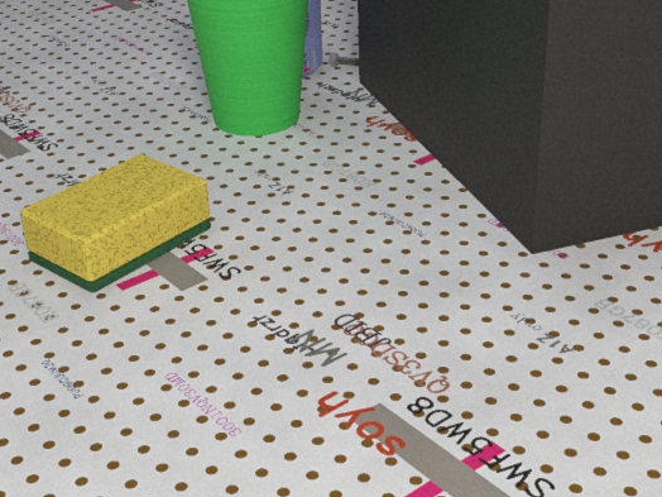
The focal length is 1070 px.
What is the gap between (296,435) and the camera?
1.464 ft

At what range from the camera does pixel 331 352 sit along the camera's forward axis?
0.495 m

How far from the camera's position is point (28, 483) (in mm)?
426

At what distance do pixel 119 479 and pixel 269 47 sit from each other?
0.327m

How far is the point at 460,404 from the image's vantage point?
46.1cm

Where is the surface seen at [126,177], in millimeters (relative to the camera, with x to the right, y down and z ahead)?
(-113, -39, 586)

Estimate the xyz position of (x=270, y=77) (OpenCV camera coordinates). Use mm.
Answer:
(-38, -109, 679)

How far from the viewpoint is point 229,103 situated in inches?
27.21

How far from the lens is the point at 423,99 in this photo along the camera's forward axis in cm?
66.4

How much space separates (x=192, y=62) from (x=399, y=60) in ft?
0.667

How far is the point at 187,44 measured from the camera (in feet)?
2.815

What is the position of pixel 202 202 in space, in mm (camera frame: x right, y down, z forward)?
(-71, -25, 585)

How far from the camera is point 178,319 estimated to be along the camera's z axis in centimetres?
52.2

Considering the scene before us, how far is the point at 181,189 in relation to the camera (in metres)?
0.572
